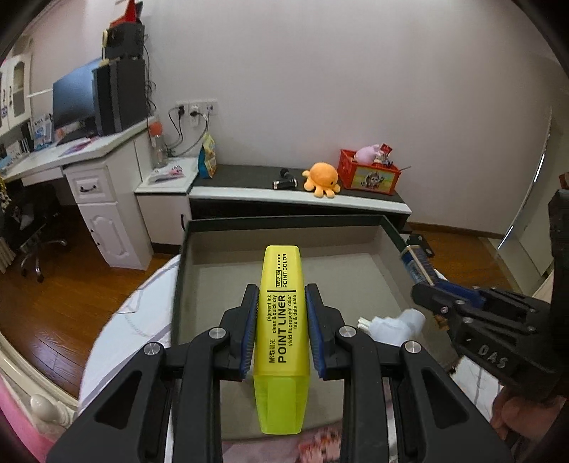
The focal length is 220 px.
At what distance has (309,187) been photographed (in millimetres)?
1060

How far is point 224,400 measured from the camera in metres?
0.153

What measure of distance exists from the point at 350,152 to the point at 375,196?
30.3 centimetres

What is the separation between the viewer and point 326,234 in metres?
0.303

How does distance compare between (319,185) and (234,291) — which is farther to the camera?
(319,185)

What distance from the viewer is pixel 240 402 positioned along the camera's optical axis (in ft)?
0.504

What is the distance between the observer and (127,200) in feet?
2.813

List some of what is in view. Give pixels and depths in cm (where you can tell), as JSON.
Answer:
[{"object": "yellow highlighter", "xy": [282, 321], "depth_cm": 9.5}, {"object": "white desk", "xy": [89, 153]}, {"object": "dark-rimmed open box", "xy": [285, 223], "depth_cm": 28.1}, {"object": "red crate", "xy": [368, 173], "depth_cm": 109.0}, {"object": "orange plush octopus", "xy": [322, 178], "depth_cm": 102.2}, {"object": "low cabinet", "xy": [302, 199], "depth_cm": 100.9}]

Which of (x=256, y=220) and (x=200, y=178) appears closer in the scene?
(x=256, y=220)

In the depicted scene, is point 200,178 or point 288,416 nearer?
point 288,416

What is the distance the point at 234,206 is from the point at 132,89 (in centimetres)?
83.0

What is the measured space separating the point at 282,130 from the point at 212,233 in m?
1.054

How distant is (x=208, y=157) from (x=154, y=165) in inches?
13.91

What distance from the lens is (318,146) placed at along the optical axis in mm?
1204

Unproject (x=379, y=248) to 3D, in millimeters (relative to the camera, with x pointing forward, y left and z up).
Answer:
(313, -154, -21)

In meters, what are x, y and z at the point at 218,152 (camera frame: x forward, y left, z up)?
(1.193, 0.359, 0.483)

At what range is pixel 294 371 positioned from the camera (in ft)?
0.253

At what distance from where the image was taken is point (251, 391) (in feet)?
0.536
